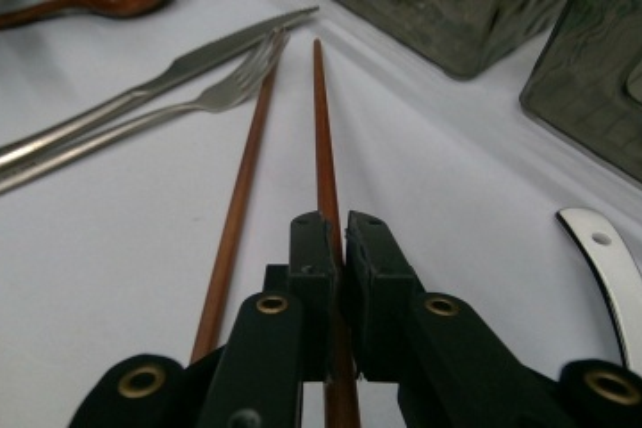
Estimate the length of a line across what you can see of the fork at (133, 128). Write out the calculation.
Real size ≈ 16.6 cm
Endpoints: (11, 190), (279, 56)
Size in pixels = sqrt((279 - 11)^2 + (190 - 56)^2) = 300 px
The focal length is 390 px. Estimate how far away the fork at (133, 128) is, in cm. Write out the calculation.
Depth = focal length * real size / size in pixels = 390 * 16.6 / 300 = 21.6 cm
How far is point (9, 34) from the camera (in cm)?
28.8
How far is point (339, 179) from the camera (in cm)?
18.3
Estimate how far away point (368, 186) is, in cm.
17.9
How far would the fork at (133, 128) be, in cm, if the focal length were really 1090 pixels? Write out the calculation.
Depth = focal length * real size / size in pixels = 1090 * 16.6 / 300 = 60.3 cm
